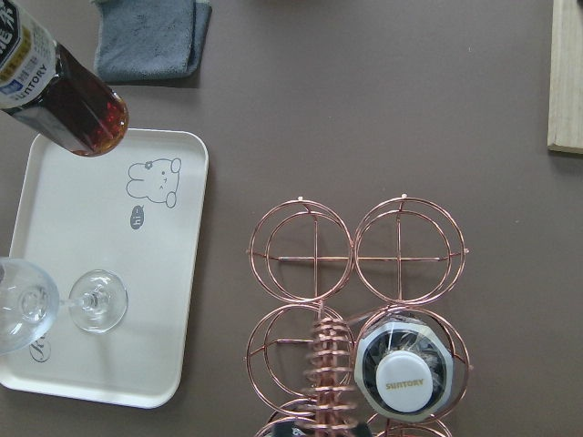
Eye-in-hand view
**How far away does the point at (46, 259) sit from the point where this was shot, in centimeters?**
49.5

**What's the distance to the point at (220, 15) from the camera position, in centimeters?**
52.5

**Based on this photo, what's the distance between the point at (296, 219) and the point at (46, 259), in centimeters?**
29.6

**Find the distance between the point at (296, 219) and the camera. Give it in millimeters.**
474

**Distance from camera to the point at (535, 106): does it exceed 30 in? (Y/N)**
N.

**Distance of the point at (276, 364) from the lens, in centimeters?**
45.1

